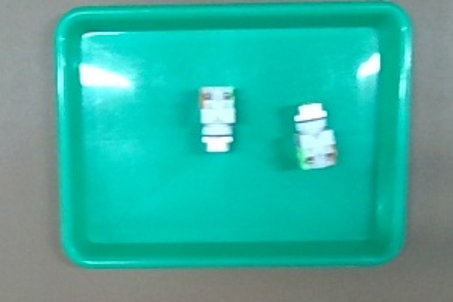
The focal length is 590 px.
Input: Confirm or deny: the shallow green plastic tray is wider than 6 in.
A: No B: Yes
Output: B: Yes
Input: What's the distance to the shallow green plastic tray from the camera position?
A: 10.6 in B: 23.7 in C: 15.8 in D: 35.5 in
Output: B: 23.7 in
